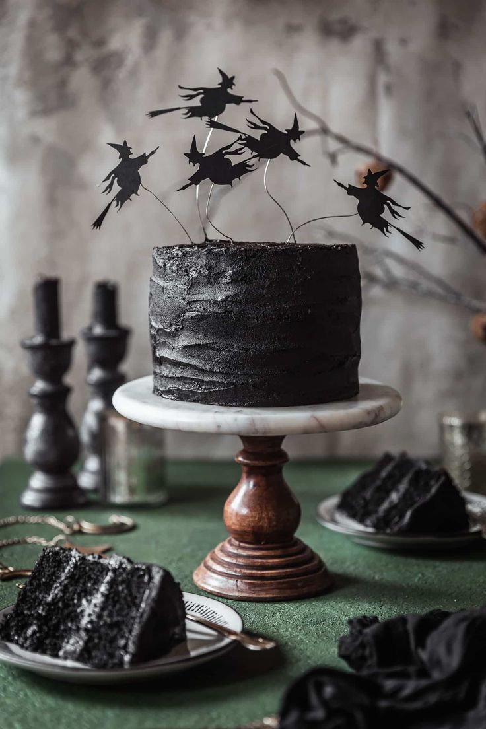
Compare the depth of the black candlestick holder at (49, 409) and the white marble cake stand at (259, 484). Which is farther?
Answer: The black candlestick holder is further.
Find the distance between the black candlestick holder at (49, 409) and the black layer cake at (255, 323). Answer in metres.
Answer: About 0.387 metres, straight-line.
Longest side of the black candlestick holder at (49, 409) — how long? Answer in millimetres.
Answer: Somewhere around 223 millimetres.
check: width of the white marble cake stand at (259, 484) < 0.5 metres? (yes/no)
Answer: Yes.
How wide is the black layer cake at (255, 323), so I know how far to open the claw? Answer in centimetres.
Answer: Around 15.5 centimetres across.
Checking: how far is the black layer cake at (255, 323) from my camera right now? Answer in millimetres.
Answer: It's about 1012 millimetres away.
